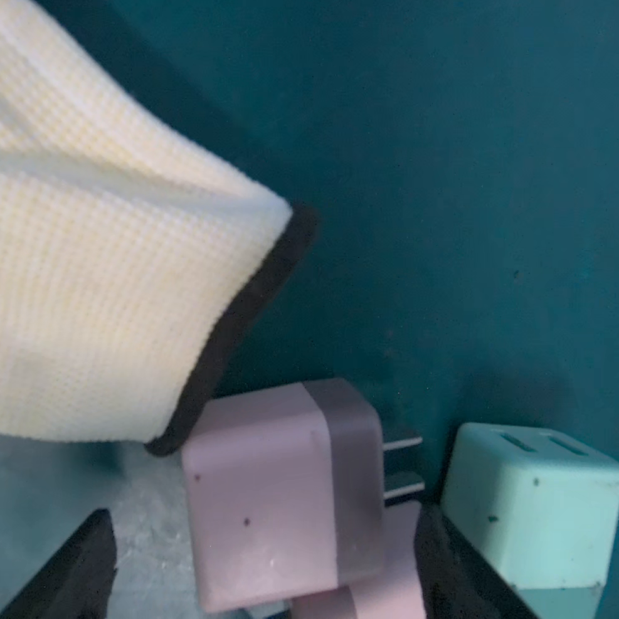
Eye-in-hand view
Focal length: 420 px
Operator: If the robot pushed the pink plug at (270, 492) sideways toward the teal plug at (537, 505), would it push to the right or left, as seen by the camera?
Robot: right
Operator: Would shifting the teal plug at (537, 505) to the left, in the camera's view, reduce its clearance from the pink plug at (270, 492)?
Robot: yes
